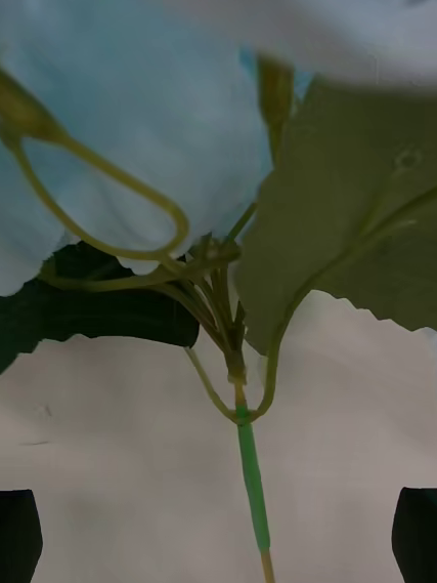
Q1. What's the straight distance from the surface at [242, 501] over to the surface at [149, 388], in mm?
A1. That's roughly 57 millimeters.

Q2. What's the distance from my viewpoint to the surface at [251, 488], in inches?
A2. That's 6.0 inches.

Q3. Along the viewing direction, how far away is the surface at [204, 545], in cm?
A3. 15.0 centimeters from the camera.

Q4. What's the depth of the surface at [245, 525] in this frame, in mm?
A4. Approximately 153 millimeters.

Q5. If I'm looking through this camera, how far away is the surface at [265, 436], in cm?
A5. 15.4 centimeters.

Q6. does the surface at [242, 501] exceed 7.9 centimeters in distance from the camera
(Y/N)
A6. Y

